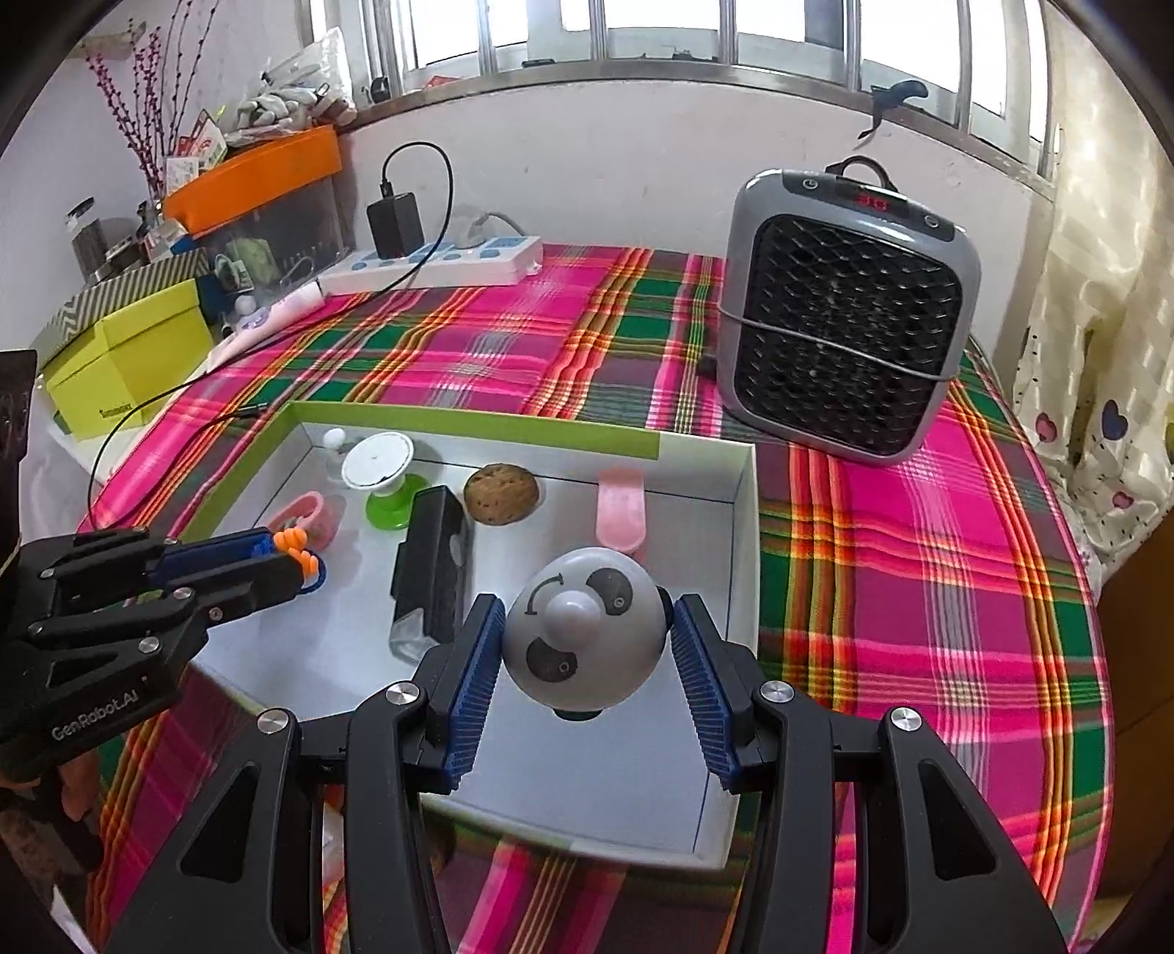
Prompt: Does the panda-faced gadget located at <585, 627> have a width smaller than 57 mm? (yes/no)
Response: Yes

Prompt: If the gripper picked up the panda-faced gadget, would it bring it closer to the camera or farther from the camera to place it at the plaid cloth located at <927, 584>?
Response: Farther

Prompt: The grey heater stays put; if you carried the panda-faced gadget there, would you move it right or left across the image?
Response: Right

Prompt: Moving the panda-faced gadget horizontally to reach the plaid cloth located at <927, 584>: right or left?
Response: Right

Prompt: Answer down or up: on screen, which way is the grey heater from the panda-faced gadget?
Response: Up

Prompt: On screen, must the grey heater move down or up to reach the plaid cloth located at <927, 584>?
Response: Down

